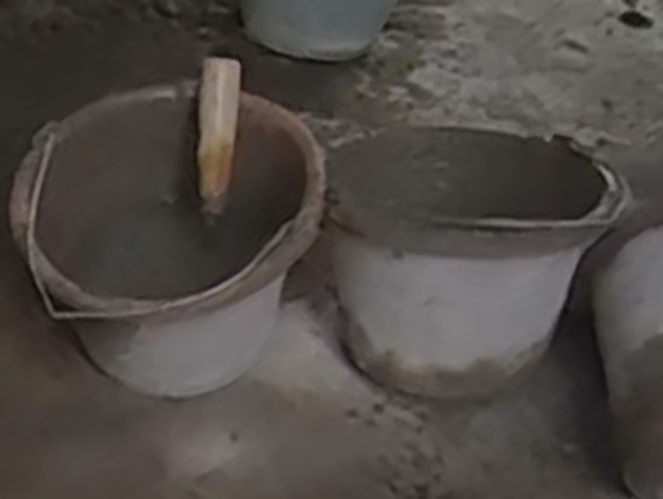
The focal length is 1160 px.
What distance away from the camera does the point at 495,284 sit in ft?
2.75

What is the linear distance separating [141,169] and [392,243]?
0.745 ft

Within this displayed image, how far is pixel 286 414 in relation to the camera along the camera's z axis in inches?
36.17

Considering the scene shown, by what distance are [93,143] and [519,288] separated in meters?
0.34

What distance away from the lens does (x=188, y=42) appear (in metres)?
1.42

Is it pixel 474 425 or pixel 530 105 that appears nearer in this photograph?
pixel 474 425

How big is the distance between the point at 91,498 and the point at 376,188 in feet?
0.97

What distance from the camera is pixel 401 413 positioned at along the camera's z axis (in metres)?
0.94

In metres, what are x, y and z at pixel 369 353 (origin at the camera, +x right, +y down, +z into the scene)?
(0.029, 0.082, 0.926)

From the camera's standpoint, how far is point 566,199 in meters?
0.99

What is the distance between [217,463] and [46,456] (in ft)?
0.42

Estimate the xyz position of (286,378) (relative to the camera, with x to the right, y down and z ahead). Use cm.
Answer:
(-3.7, 10.5, 94.5)

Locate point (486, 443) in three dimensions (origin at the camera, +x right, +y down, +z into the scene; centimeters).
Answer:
(11.8, 15.1, 92.5)

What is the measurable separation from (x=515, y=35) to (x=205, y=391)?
843 mm

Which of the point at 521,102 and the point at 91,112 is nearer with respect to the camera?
the point at 91,112

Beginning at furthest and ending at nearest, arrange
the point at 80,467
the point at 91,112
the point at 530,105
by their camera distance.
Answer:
1. the point at 530,105
2. the point at 91,112
3. the point at 80,467

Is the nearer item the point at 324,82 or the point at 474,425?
the point at 474,425

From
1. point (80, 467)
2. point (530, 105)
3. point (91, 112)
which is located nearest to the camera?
point (80, 467)

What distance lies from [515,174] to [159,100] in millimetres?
305

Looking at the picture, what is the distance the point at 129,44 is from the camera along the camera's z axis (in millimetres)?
1365

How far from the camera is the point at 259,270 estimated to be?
78.9 centimetres

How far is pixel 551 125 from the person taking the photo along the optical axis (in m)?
1.38

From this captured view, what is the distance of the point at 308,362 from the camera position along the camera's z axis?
97.0 centimetres
